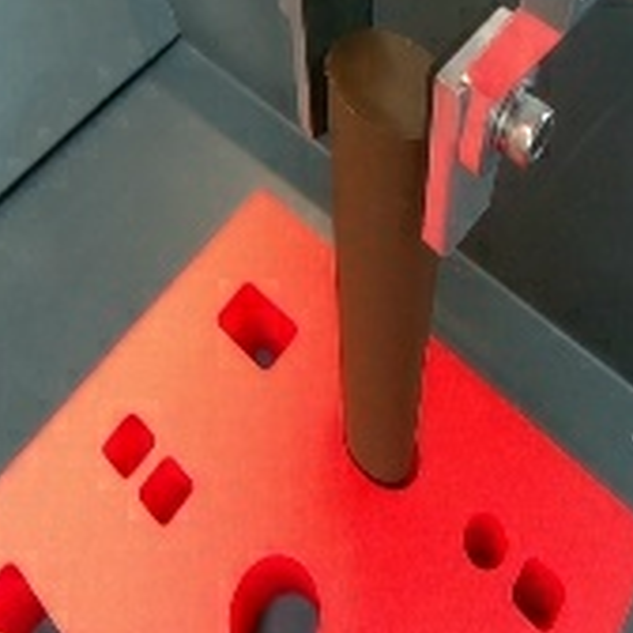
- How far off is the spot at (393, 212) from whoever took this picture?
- 14.2 centimeters
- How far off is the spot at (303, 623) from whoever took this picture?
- 27.6 centimeters
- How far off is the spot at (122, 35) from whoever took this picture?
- 42.5 centimeters
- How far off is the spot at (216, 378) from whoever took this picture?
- 27.6 centimeters
